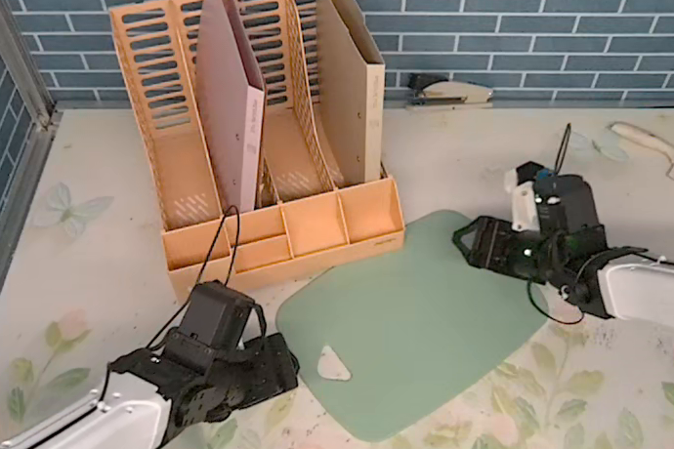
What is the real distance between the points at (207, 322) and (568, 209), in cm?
39.7
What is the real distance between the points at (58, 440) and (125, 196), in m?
0.64
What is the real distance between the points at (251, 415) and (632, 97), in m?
0.84
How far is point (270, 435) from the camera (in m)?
0.88
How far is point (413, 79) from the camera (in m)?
1.22
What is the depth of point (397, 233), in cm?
101.5
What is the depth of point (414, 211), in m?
1.09
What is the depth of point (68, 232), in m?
1.07
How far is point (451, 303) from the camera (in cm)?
97.6
